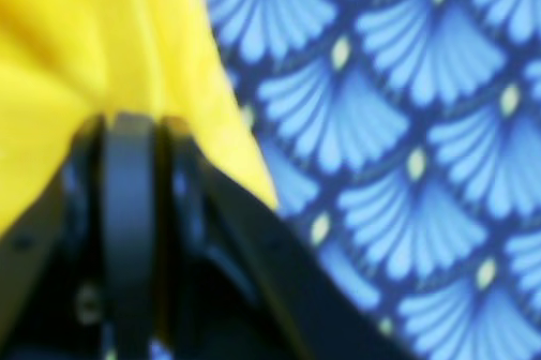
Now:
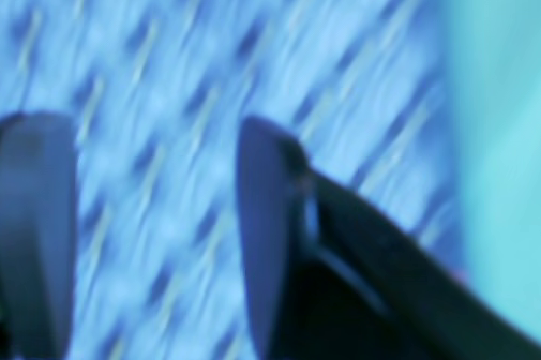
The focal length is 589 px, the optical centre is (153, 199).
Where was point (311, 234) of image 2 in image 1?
on the gripper
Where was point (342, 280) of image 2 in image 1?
on the gripper
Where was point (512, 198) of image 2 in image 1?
out of view
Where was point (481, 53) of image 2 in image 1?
out of view
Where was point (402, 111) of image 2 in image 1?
out of view
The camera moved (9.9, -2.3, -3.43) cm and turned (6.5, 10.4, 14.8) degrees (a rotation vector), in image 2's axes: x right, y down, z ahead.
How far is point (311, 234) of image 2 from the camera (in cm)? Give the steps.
Same point in image 1: it moves with the camera, so can't triangulate
Depth ~ 8.4 cm
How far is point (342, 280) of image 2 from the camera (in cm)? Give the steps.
Same point in image 1: it moves with the camera, so can't triangulate
Depth ~ 7.7 cm
